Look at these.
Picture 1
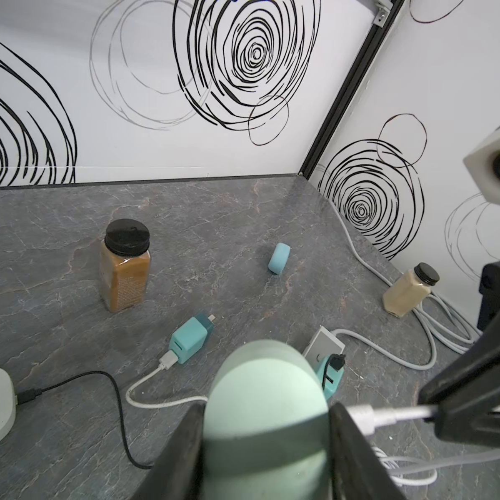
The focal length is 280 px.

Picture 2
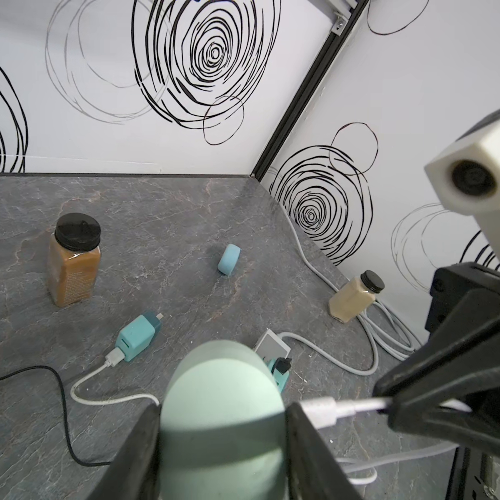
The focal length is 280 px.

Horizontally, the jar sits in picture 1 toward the left.
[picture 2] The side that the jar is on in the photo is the left.
